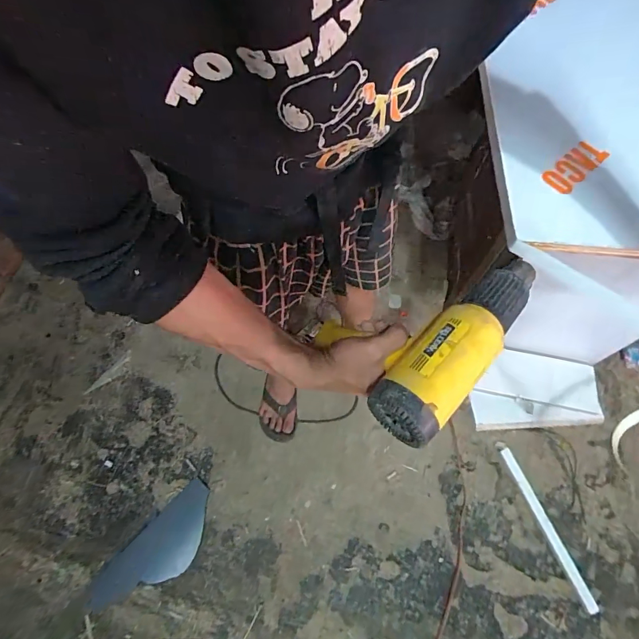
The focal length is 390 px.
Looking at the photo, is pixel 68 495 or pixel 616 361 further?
pixel 616 361

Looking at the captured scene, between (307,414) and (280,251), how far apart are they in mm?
732

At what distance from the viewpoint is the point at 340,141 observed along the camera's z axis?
0.985 feet

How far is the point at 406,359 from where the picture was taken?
0.378 m

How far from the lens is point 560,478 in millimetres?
1144

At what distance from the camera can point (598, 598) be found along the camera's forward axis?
100.5 cm

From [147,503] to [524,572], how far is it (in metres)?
1.033

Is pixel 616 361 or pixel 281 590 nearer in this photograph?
pixel 281 590

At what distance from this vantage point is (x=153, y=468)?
1.133 meters

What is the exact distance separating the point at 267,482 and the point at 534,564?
748 mm

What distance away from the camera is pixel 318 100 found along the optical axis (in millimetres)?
245

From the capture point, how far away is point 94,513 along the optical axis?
1.081 m

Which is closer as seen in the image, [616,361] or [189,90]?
[189,90]

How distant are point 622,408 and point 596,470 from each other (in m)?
0.259

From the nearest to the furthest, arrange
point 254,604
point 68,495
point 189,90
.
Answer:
point 189,90 < point 254,604 < point 68,495

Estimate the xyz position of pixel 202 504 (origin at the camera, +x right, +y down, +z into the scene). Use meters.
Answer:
(-0.324, 0.513, 1.087)

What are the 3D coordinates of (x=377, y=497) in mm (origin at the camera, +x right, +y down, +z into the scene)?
(165, 509, 1124)

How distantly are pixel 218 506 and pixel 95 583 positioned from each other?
34.1 cm

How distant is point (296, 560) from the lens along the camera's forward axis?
1.026 meters

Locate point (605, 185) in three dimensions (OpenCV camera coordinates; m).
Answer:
(0.383, -0.179, 0.525)

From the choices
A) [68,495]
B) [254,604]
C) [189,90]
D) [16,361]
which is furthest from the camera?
[16,361]

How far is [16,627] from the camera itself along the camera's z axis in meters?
0.958

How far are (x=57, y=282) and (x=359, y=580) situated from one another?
133.5cm
